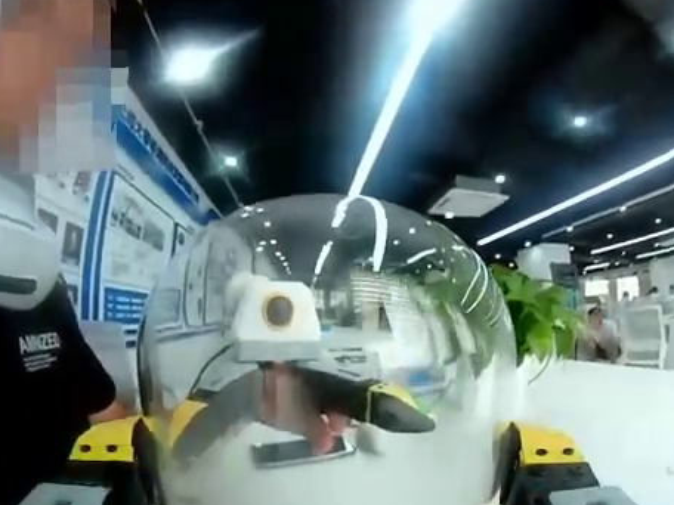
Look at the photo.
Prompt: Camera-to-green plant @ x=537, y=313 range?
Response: 0.5 m

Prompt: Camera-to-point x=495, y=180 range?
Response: 3.6 m

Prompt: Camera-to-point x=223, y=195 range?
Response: 4.4 m

